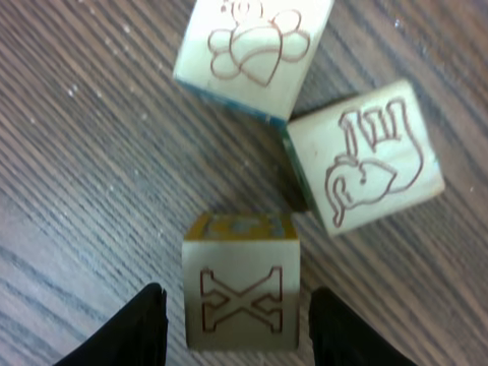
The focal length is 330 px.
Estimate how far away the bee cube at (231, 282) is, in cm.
8.3
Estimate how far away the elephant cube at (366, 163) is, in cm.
8.0
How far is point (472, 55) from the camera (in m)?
0.10
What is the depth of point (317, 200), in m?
0.08
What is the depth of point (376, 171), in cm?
7.8
